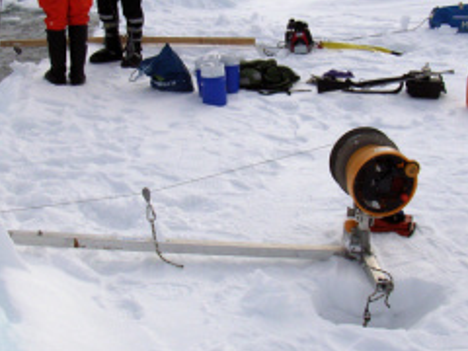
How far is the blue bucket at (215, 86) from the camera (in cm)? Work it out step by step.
Endpoints: (211, 60), (214, 106)
Real span ≈ 36.1 cm
Span in the image = √((214 − 211)² + (106 − 60)²) = 46 px
Focal length ≈ 600 px
Distance = focal length × real span / span in the image = 600 × 36.1 / 46 = 470.9 cm
